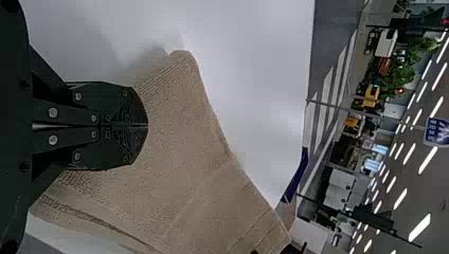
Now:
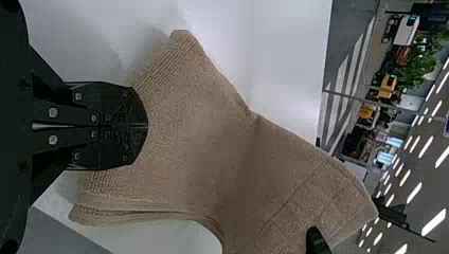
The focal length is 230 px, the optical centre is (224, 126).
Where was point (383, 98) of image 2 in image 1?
[368, 107]
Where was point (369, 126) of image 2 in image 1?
[355, 134]
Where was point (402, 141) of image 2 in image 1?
[388, 148]
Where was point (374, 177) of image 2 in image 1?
[362, 184]
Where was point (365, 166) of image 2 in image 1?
[353, 174]
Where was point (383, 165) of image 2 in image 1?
[371, 172]
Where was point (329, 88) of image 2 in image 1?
[316, 98]
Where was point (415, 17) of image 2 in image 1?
[394, 31]
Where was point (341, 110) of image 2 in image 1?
[328, 119]
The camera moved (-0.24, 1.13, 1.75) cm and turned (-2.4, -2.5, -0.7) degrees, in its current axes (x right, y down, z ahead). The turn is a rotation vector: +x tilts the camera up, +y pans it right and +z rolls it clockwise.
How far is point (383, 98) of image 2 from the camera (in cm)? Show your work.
Match in image 1: (368, 107)
Lens distortion: small
Without the rotation = (368, 107) rotated by (2.4, 2.5, 0.7) degrees = (383, 98)
Shift in x = 383 − 383 = 0 px, too small to triangulate
Estimated depth ≈ 793.4 cm
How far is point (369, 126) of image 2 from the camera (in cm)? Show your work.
Match in image 1: (355, 134)
Lens distortion: small
Without the rotation = (355, 134) rotated by (2.4, 2.5, 0.7) degrees = (368, 126)
Shift in x = 368 − 369 = -1 px, too small to triangulate
Estimated depth ≈ 797.1 cm
